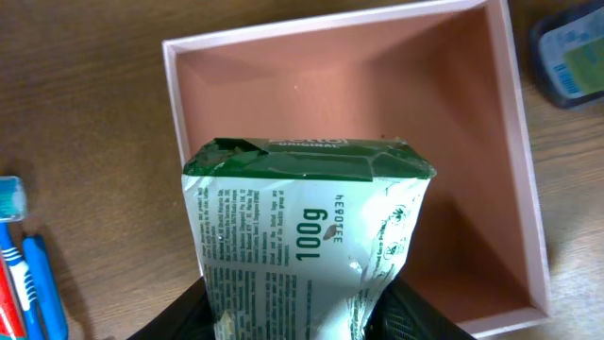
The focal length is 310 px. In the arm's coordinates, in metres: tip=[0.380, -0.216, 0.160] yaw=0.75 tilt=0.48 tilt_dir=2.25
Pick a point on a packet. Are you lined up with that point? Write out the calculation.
Packet: at (303, 204)
Going straight down, the gripper lands at: (299, 279)
Offset right in the picture ≈ 0.000 m
Offset up in the picture ≈ 0.026 m
Picture right, in the arm's axes = (cos(yaw), sin(yaw)) = (cos(0.75), sin(0.75)) = (0.732, 0.682)
Picture up, in the arm's axes = (-sin(yaw), cos(yaw)) = (-0.682, 0.732)
Move = offset right · picture right + offset up · picture up = 0.000 · (0.732, 0.682) + 0.026 · (-0.682, 0.732) = (-0.018, 0.019) m
Target = tip + move = (0.380, -0.216) + (-0.018, 0.019) = (0.362, -0.197) m
Length of the move = √((-0.018)² + 0.019²) = 0.026 m
Lined up (within 0.02 m)? 0.026 ≥ 0.02, so no
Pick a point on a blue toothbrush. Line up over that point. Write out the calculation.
Blue toothbrush: at (13, 211)
Going straight down, the gripper lands at: (299, 279)
Offset right in the picture ≈ -0.222 m
Offset up in the picture ≈ 0.006 m
Picture right, in the arm's axes = (cos(yaw), sin(yaw)) = (cos(0.75), sin(0.75)) = (0.732, 0.682)
Picture up, in the arm's axes = (-sin(yaw), cos(yaw)) = (-0.682, 0.732)
Move = offset right · picture right + offset up · picture up = -0.222 · (0.732, 0.682) + 0.006 · (-0.682, 0.732) = (-0.167, -0.147) m
Target = tip + move = (0.380, -0.216) + (-0.167, -0.147) = (0.213, -0.363) m
Length of the move = √((-0.167)² + (-0.147)²) = 0.222 m
Lined up before the move (within 0.02 m)? 0.222 ≥ 0.02, so no
